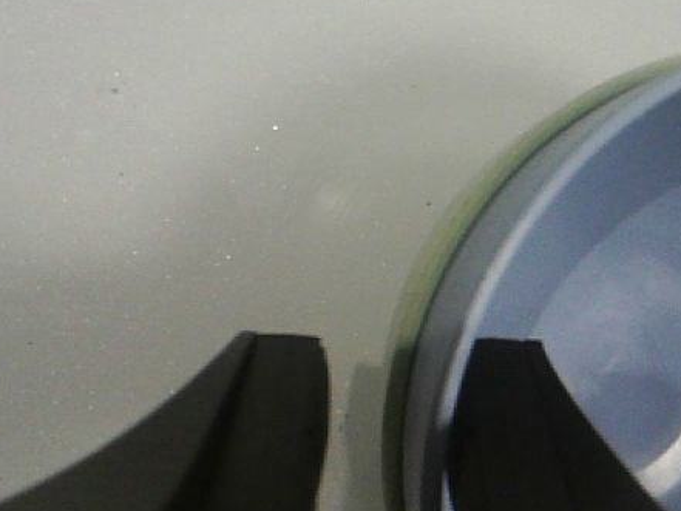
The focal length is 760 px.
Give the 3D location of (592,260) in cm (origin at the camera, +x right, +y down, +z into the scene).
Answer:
(5.5, 0.1, 16.4)

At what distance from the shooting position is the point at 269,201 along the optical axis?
0.575 ft

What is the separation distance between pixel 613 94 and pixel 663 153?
0.044 metres

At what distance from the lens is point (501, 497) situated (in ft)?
0.261

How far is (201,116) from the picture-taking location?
0.560 ft

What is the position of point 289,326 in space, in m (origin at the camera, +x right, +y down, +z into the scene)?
(-0.012, 0.017, 0.180)

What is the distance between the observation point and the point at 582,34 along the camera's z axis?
184mm

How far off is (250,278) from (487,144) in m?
0.065

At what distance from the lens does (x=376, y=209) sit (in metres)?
0.179

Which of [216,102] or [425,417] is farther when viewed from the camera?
[216,102]

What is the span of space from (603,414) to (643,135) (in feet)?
0.224

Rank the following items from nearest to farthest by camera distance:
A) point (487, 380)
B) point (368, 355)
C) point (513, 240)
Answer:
point (487, 380), point (513, 240), point (368, 355)

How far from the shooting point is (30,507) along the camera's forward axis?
0.073 meters

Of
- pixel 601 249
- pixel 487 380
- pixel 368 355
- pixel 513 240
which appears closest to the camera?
pixel 487 380

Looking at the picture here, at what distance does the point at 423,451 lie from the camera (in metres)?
0.108

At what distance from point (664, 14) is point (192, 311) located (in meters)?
0.139

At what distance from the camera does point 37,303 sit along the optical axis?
170 millimetres

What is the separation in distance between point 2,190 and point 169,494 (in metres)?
0.113

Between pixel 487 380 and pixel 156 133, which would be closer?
pixel 487 380

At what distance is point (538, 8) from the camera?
0.181m

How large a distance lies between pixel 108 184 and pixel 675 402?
13.8 centimetres

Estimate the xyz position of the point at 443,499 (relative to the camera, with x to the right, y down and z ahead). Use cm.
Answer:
(1.6, 3.7, 11.6)

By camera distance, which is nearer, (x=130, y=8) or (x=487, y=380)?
(x=487, y=380)
